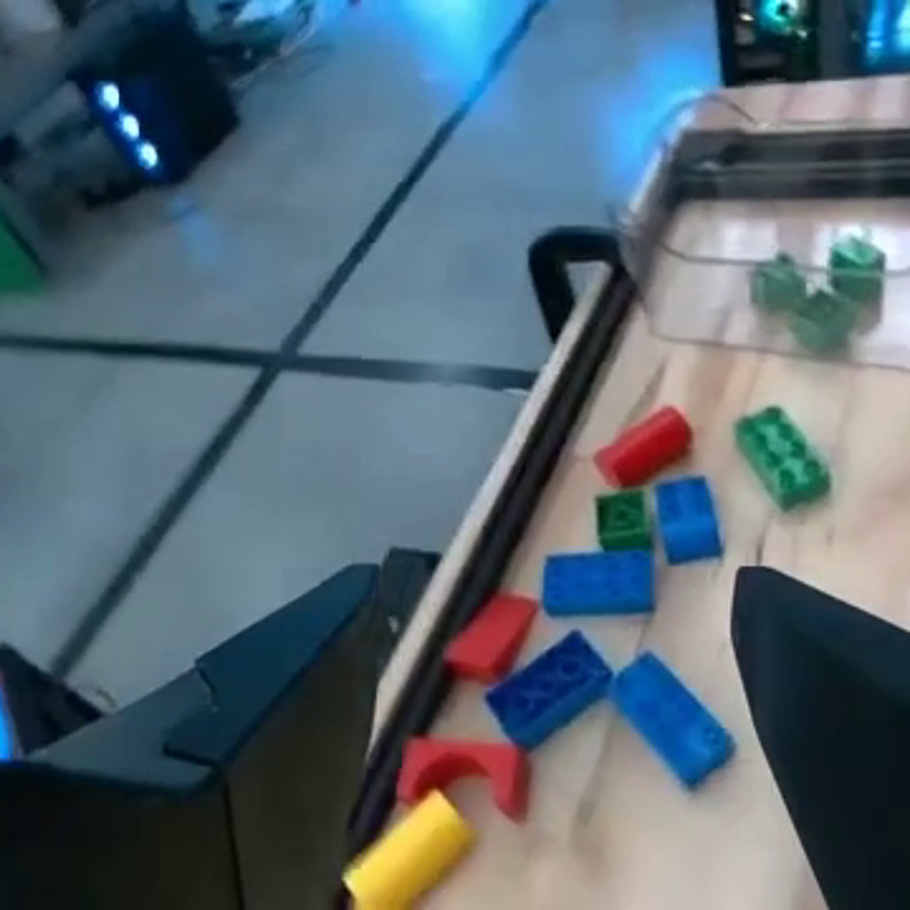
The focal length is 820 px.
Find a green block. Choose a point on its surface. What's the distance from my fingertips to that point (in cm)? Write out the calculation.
Where the fingertips would meet: pixel (565, 605), depth ~ 11.0 cm
Green block: pixel (772, 443), depth ~ 49.9 cm
Forward = object depth - fingertip depth = 49.9 - 11.0 = 38.9 cm
Right of the fingertips ~ 16.2 cm
Down from the fingertips ~ -3.0 cm
Distance = sqrt(forward**2 + right**2 + down**2) = sqrt(38.9**2 + 16.2**2 + (-3.0)**2) = 42.2 cm
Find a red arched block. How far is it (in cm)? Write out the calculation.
Location: (441, 759)
Opposite edges: (403, 764), (525, 784)
Size in pixels = sqrt((525 - 403)**2 + (784 - 764)**2) = 124 px
Physical size ~ 6.4 cm
Depth = focal length * physical size / size in pixels = 820 * 6.4 / 124 = 42.3 cm
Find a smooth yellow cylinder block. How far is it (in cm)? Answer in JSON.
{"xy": [408, 860], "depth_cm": 39.1}
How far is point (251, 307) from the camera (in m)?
2.511
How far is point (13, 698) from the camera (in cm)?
121.5
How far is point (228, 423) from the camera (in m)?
2.166
